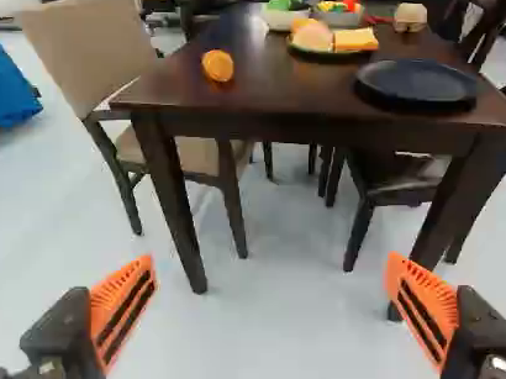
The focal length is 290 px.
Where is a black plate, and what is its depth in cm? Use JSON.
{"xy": [422, 85], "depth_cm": 61.8}
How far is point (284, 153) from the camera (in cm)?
170.5
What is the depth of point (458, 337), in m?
0.114
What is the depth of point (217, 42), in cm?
88.7
